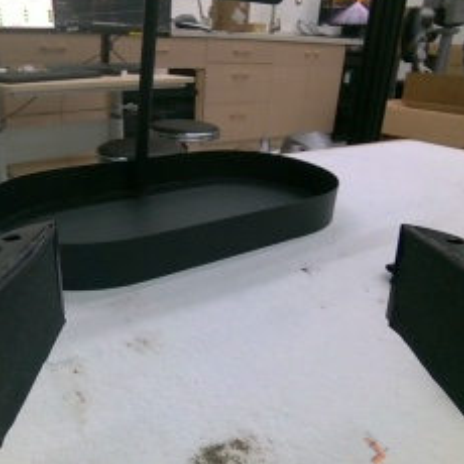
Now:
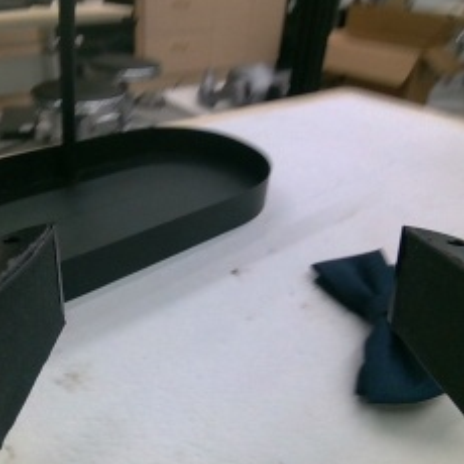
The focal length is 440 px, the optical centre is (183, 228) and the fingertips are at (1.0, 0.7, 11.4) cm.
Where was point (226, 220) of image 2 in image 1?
[293, 227]
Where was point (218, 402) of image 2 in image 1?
[294, 374]
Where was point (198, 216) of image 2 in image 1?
[262, 218]
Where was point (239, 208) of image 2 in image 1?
[304, 216]
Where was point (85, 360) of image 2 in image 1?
[155, 329]
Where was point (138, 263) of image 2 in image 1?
[206, 256]
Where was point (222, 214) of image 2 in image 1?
[288, 220]
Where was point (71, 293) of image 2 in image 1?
[141, 274]
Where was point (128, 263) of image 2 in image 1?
[195, 255]
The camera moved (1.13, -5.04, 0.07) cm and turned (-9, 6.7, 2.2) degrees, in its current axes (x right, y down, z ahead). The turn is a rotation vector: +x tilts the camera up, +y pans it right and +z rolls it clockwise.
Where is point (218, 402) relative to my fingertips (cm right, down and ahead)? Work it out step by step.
Same point in image 1: (294, 374)
Lens distortion: small
Corrected for the turn = (294, 374) rotated by (9, -6.7, -2.2) degrees = (241, 295)
Disparity in y = 295 - 402 = -107 px
Pixels from centre = 295 - 228 = 67 px
Depth = (focal length * move down - pixels from centre * move ahead) / disparity = (440 * (-5.04) - 67 * 0.07) / (-107) = (-2217.6 - 4.69) / (-107) = -2222.29 / (-107) = 20.8 cm
Right of the camera = (x - centre x) * depth / focal length = (218 - 183) * 20.8 / 440 = 1.7 cm
Down from the camera = (y - centre y) * depth / focal length = (402 - 228) * 20.8 / 440 = 8.2 cm
From the fingertips = (right, down, depth) - fingertips = (1.7, 8.2, 20.8) - (1.0, 0.7, 11.4) = (0.7, 7.5, 9.4) cm
Between the fingers? no
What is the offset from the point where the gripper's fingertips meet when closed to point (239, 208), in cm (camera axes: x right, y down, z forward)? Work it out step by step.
Same point in image 1: (304, 216)
Lens distortion: small
Corrected for the turn = (304, 216) rotated by (9, -6.7, -2.2) degrees = (250, 143)
Disparity in y = 143 - 208 = -65 px
Pixels from centre = 143 - 228 = -85 px
Depth = (focal length * move down - pixels from centre * move ahead) / disparity = (440 * (-5.04) - (-85) * 0.07) / (-65) = (-2217.6 - (-5.95)) / (-65) = -2211.65 / (-65) = 34.0 cm
Right of the camera = (x - centre x) * depth / focal length = (239 - 183) * 34.0 / 440 = 4.3 cm
Down from the camera = (y - centre y) * depth / focal length = (208 - 228) * 34.0 / 440 = -1.5 cm
From the fingertips = (right, down, depth) - fingertips = (4.3, -1.5, 34.0) - (1.0, 0.7, 11.4) = (3.3, -2.2, 22.6) cm
Between the fingers? no
